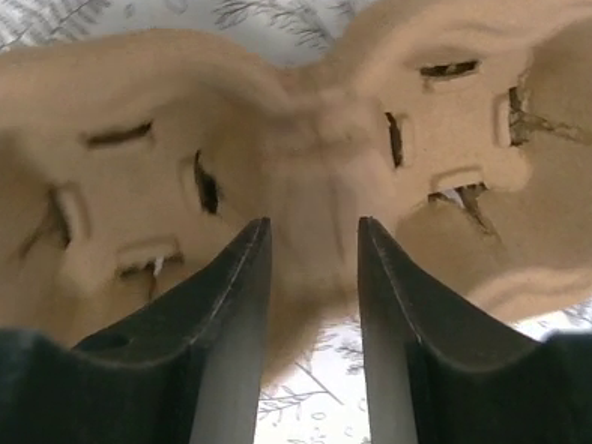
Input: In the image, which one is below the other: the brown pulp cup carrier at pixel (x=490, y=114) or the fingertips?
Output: In the image, the fingertips are below the brown pulp cup carrier at pixel (x=490, y=114).
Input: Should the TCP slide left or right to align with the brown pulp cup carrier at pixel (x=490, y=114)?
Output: Right, as far as I can tell.
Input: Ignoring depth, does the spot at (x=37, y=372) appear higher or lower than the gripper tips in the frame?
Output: The spot at (x=37, y=372) is lower in the frame.
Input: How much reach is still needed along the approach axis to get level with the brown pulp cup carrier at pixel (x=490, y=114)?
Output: Close to 0.067 meters.
